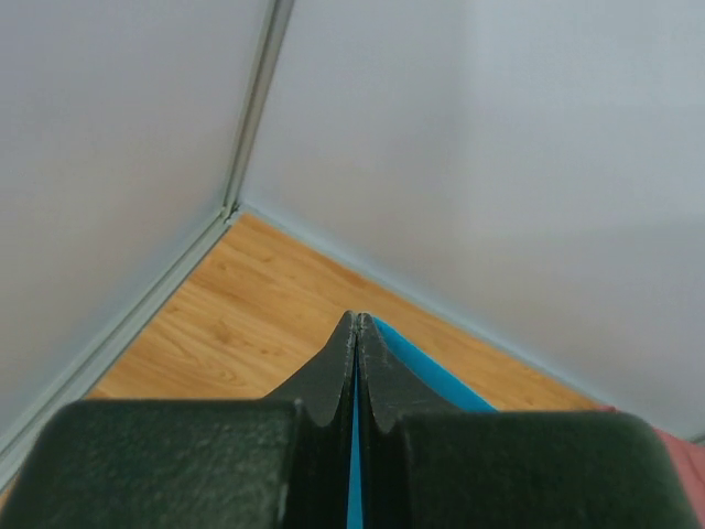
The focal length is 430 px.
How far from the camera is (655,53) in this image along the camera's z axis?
0.55 metres

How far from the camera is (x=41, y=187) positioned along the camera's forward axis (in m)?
0.38

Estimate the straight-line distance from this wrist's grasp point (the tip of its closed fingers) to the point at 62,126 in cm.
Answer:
36.2

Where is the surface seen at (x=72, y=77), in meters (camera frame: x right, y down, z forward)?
(-0.235, -0.155, 0.347)

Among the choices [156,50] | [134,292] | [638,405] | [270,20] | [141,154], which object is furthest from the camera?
[638,405]

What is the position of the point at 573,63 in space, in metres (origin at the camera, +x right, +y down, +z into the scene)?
(0.292, -0.280, 0.582)

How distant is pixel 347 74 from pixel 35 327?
1.792 ft

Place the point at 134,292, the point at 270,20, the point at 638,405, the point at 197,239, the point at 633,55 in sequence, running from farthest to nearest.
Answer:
the point at 638,405 → the point at 197,239 → the point at 134,292 → the point at 270,20 → the point at 633,55

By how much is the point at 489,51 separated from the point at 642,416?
2.925 ft

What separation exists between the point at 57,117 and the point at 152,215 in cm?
27.6

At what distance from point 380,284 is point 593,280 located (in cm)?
40.9

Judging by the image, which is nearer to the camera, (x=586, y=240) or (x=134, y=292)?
(x=134, y=292)

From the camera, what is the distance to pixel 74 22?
1.054ft

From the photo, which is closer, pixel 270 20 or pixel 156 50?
pixel 156 50

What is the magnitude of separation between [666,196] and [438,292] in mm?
435

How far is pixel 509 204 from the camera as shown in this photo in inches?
29.21

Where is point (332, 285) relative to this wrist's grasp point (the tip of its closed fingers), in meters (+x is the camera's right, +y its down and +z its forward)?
(-0.055, 0.016, 0.714)

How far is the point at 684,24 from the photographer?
52.4cm

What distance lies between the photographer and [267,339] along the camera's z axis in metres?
0.73

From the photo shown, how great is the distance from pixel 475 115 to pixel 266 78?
0.34 metres

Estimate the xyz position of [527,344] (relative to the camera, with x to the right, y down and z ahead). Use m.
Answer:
(0.368, 0.169, 0.944)

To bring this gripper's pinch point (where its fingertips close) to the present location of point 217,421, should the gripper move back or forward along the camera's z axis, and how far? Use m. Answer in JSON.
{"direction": "back", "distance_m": 0.116}

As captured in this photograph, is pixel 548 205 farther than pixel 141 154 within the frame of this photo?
Yes

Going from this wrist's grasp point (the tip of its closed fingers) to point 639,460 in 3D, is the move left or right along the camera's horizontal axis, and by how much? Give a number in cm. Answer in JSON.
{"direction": "right", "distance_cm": 2.2}

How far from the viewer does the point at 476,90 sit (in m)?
0.64

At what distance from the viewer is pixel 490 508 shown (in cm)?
2.9

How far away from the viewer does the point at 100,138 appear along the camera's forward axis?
1.383 feet
